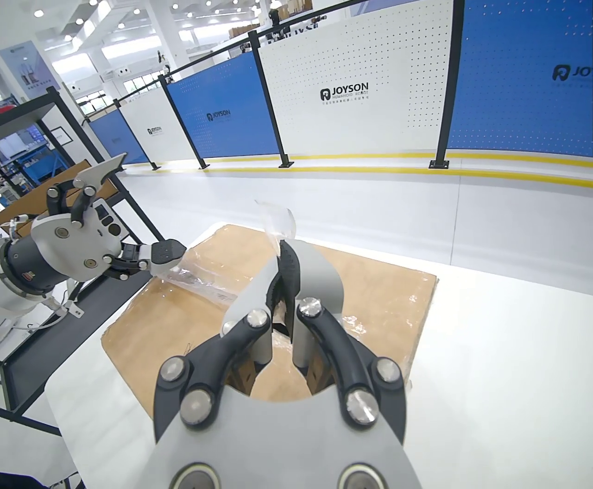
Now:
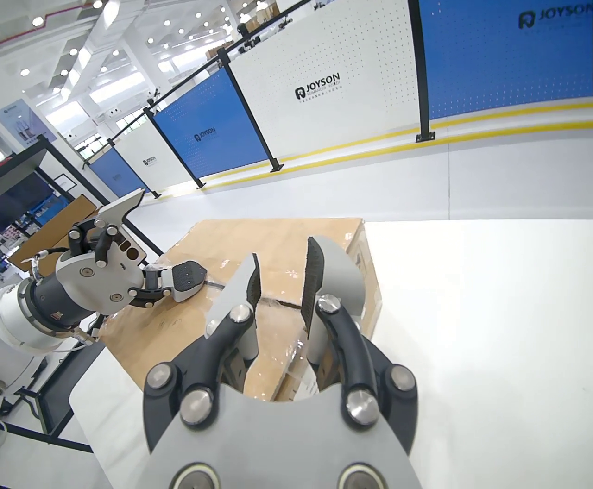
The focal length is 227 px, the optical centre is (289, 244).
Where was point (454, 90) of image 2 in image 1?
[477, 124]
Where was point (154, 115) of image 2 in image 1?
[167, 85]
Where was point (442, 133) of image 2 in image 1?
[456, 164]
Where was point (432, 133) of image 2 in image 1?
[446, 162]
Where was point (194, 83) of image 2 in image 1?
[214, 62]
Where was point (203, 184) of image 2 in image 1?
[206, 165]
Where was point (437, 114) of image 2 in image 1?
[455, 144]
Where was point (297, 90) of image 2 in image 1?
[323, 91]
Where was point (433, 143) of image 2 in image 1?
[445, 172]
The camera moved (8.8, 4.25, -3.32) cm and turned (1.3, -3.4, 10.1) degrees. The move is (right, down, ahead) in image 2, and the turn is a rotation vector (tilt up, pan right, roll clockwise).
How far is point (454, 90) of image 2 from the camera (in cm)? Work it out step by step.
Match in image 1: (477, 124)
Lens distortion: too large to triangulate
Depth by eye: about 146.7 cm
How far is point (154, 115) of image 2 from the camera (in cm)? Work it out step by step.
Match in image 1: (167, 85)
Lens distortion: too large to triangulate
Depth by eye: about 241.4 cm
